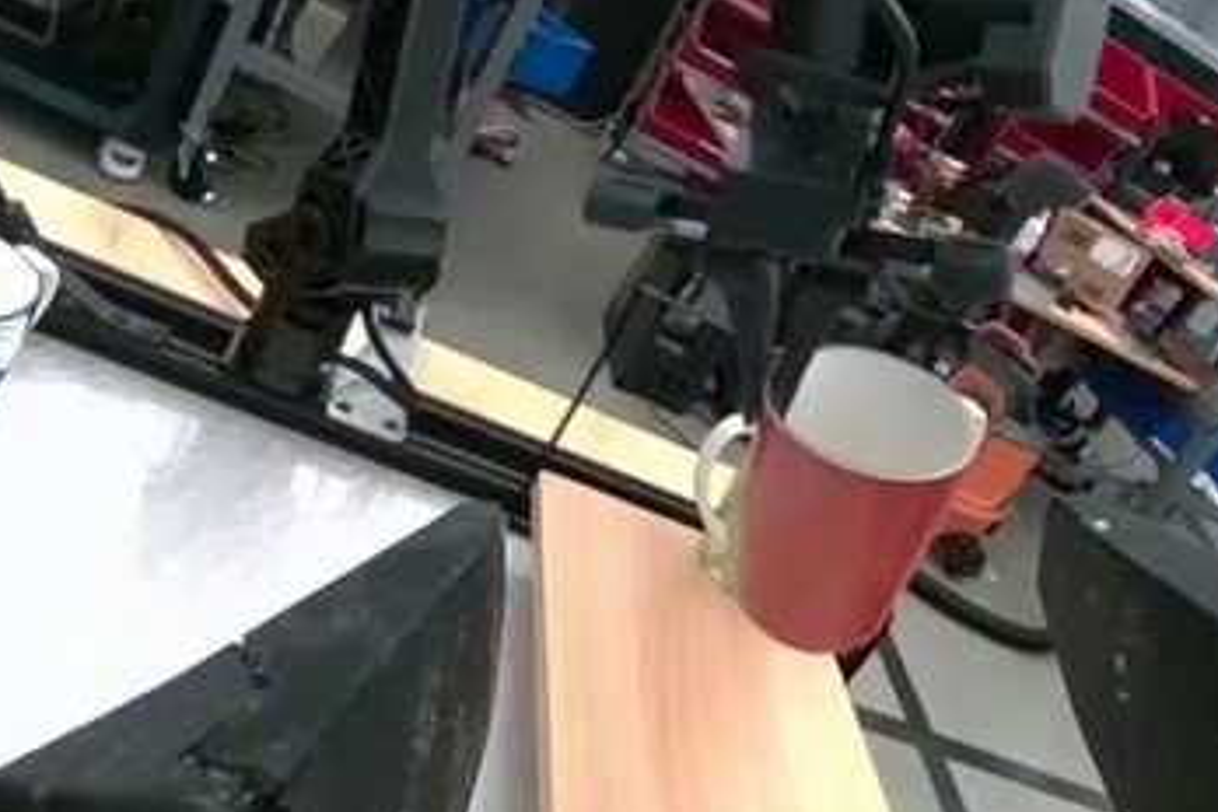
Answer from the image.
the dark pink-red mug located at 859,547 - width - 9 cm
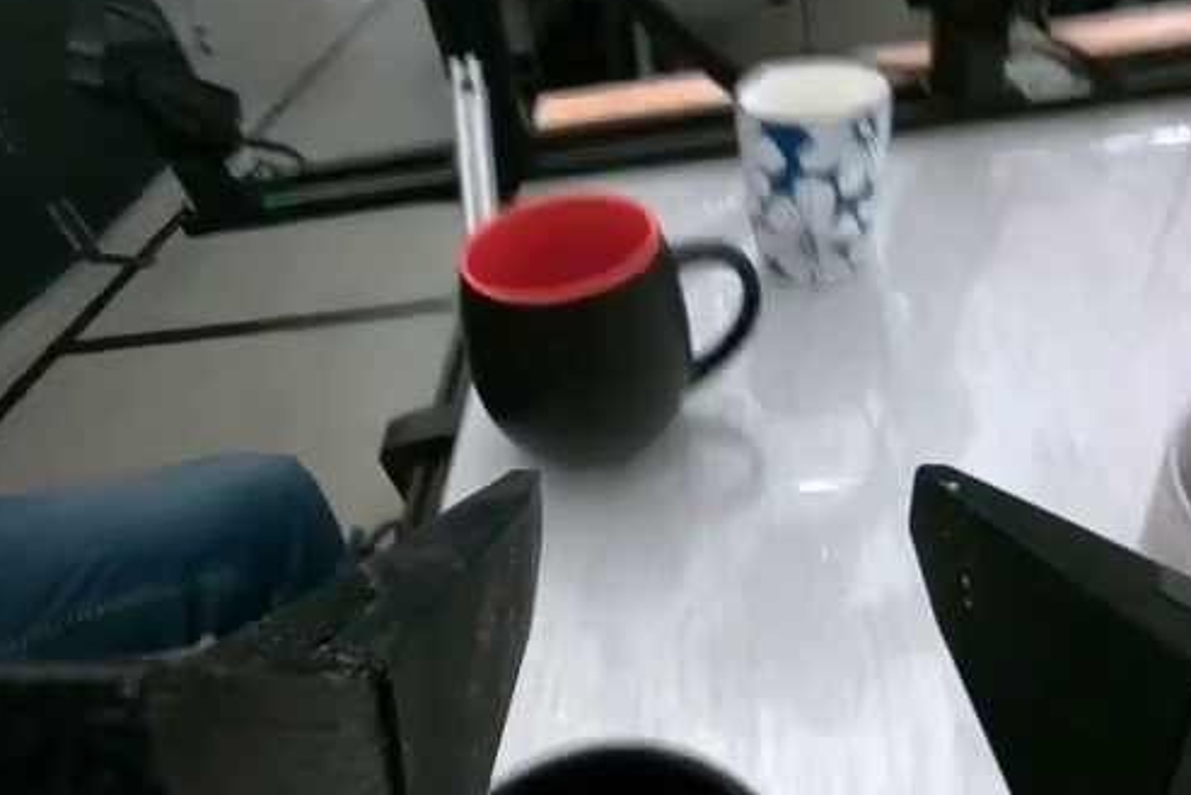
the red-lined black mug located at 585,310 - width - 11 cm
